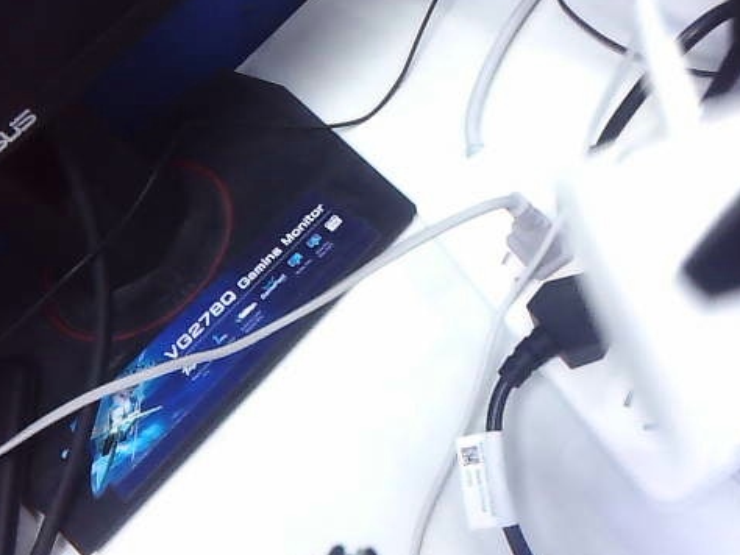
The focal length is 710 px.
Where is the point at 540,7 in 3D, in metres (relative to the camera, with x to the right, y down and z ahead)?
(0.105, -0.166, 0.428)

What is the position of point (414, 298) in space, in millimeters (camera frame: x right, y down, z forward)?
(23, 11, 358)

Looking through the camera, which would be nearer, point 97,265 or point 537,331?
point 537,331

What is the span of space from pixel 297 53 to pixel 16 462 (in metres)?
0.293

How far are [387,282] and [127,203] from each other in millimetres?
137

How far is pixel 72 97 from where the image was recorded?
29.6cm

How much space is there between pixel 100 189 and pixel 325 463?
170 mm

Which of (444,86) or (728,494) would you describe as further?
(444,86)

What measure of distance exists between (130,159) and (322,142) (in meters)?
0.106

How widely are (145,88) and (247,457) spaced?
9.35 inches

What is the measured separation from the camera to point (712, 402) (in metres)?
0.138

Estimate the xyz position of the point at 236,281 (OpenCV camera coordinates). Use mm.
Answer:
(-71, 2, 382)

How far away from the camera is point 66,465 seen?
1.146 ft

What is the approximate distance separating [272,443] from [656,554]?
177 mm

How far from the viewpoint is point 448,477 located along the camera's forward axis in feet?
1.011

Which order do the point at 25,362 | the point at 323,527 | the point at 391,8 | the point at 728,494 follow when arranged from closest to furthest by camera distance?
the point at 728,494
the point at 323,527
the point at 25,362
the point at 391,8

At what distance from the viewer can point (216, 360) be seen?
1.199 ft

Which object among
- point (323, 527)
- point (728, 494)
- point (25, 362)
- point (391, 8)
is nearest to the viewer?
point (728, 494)

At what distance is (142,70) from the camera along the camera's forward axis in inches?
17.12

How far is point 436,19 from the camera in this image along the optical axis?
1.480 ft

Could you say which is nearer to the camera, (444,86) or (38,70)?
(38,70)

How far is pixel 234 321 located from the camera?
37.1 cm

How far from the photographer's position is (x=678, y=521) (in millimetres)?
268
